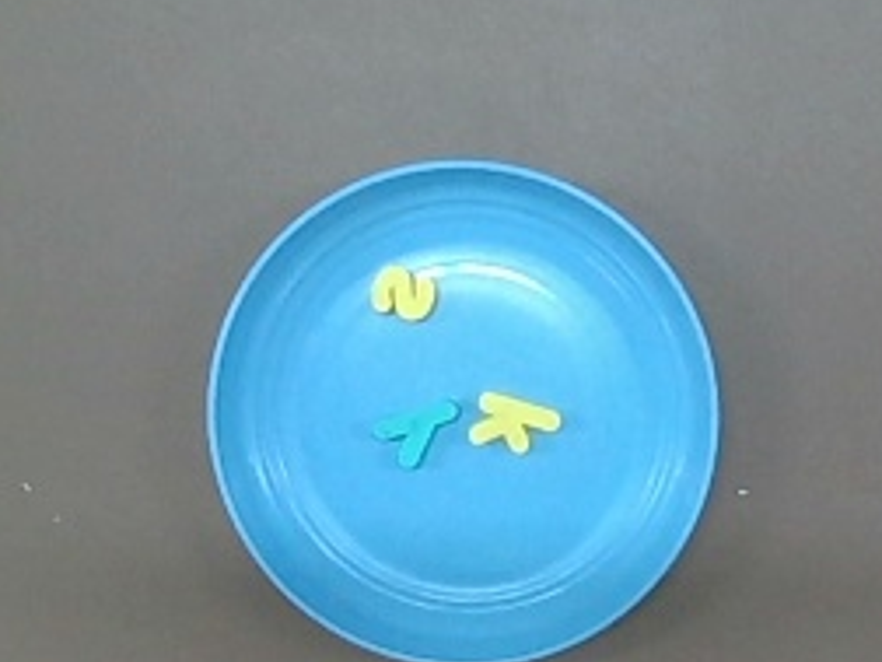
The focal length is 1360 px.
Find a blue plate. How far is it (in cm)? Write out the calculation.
Location: (463, 376)
Endpoints: (235, 300), (692, 528)
Apparent size = sqrt((692 - 235)**2 + (528 - 300)**2) = 511 px
Physical size ~ 19.8 cm
Distance = focal length * physical size / apparent size = 1360 * 19.8 / 511 = 52.7 cm
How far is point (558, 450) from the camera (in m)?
0.543
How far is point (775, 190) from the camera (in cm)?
53.3
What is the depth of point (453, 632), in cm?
54.5
